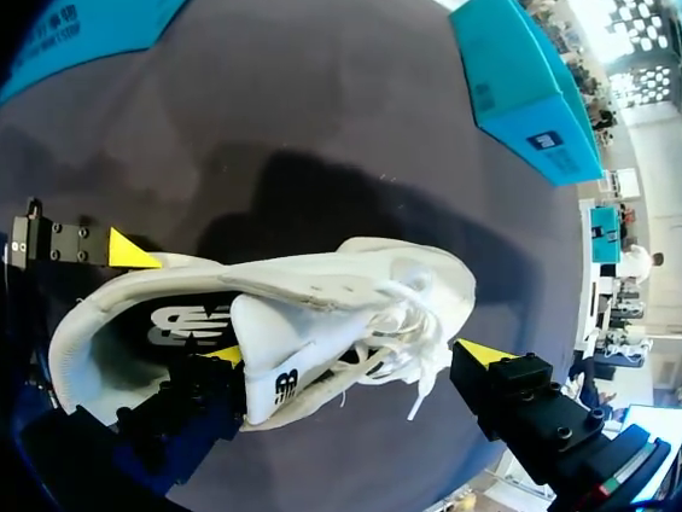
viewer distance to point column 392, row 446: 22.8 cm.
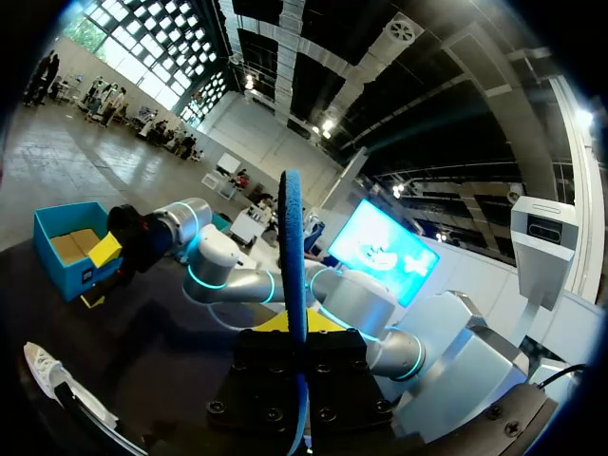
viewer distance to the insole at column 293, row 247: 7.2 cm.
